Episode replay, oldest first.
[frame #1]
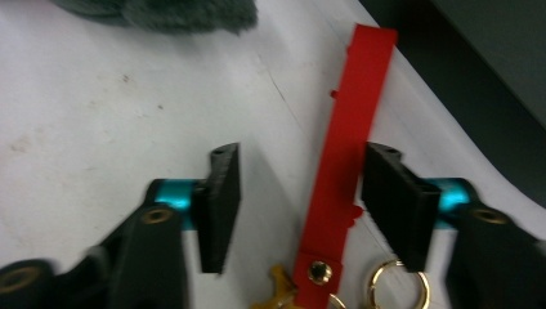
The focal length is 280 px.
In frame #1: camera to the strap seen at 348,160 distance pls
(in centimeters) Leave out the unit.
9.1

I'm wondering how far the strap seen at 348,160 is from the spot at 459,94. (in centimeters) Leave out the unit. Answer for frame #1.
5.2

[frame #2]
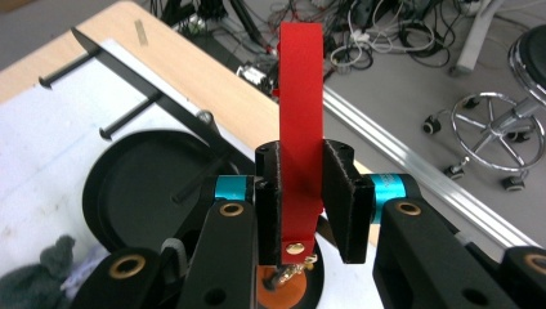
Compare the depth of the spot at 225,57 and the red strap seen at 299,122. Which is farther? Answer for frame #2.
spot at 225,57

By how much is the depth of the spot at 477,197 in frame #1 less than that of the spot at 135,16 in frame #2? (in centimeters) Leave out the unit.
43.1

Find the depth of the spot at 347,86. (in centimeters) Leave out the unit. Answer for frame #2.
118.7

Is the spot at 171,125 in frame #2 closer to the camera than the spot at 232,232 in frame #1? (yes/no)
no

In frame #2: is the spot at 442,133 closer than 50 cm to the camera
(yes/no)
no

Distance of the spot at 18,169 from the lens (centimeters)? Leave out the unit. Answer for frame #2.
35.7

